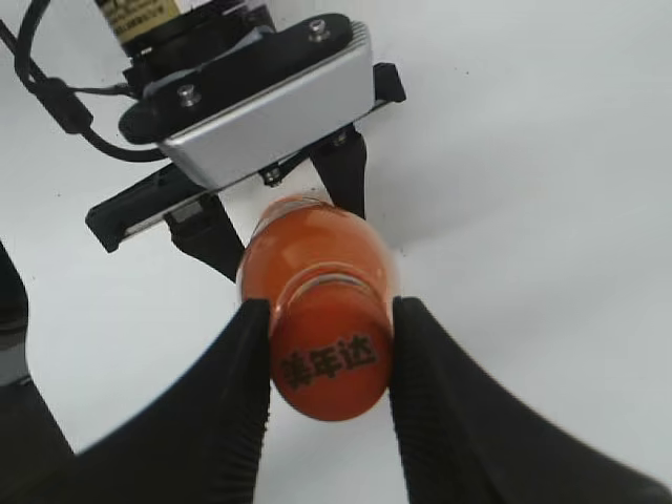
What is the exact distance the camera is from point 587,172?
38.2 centimetres

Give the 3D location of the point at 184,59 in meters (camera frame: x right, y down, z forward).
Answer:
(-0.059, -0.067, 0.200)

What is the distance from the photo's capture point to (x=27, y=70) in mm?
242

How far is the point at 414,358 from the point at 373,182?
0.281 metres

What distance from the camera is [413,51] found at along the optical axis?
36.4 cm

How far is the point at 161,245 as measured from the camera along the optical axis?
0.352 metres

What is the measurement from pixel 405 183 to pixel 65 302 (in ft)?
0.807

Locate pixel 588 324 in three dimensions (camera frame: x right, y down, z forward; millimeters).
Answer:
(188, 69, 390)

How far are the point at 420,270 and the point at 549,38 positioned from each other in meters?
0.191

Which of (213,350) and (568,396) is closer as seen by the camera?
(213,350)

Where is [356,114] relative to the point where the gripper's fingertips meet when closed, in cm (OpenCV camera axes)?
(0.7, -6.5, 5.4)

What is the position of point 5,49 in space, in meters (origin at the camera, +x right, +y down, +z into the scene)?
(-0.213, -0.117, 0.333)

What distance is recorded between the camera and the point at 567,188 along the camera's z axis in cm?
38.2

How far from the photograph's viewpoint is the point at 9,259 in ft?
1.129

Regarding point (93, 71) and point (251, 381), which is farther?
point (93, 71)

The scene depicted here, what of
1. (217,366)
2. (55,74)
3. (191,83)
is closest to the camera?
(217,366)

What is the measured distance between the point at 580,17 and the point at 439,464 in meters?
0.387

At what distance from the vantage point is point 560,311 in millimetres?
387

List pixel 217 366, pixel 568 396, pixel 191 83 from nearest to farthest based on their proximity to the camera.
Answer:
pixel 217 366
pixel 191 83
pixel 568 396

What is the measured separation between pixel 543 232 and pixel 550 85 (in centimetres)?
10.7

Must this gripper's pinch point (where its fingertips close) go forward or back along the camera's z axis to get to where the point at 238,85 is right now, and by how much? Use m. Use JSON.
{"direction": "forward", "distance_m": 0.037}

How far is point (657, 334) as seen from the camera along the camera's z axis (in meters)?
0.396

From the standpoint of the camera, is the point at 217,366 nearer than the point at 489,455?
No

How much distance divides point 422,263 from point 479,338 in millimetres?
71

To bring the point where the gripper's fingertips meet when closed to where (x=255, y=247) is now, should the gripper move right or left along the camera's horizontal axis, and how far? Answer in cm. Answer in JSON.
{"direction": "left", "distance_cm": 2.9}

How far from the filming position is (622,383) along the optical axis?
15.55 inches

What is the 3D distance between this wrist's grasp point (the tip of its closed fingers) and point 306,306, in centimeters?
1.1
